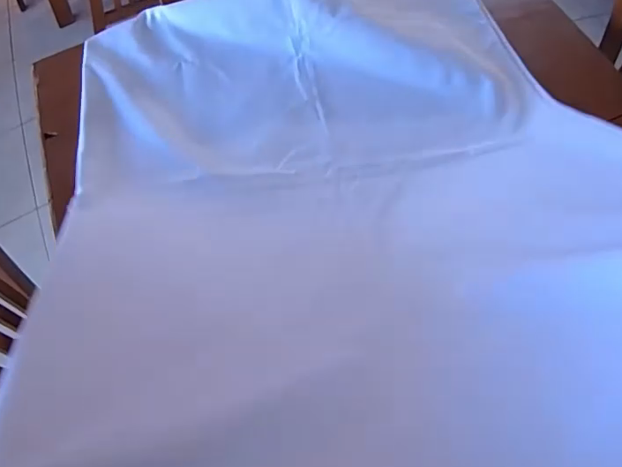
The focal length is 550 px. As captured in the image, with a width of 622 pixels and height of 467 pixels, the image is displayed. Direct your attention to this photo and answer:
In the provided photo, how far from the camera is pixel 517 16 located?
0.95 m

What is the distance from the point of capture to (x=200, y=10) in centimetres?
85.2

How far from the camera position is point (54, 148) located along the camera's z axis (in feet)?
2.48

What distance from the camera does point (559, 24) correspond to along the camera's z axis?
94.7cm

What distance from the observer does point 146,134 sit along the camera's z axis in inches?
29.39

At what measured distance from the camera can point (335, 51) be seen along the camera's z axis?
0.81 meters

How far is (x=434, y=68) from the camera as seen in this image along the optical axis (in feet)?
2.66

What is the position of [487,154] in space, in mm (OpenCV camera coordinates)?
(246, -112, 732)

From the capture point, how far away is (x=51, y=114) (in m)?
0.78

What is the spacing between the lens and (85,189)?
2.294ft
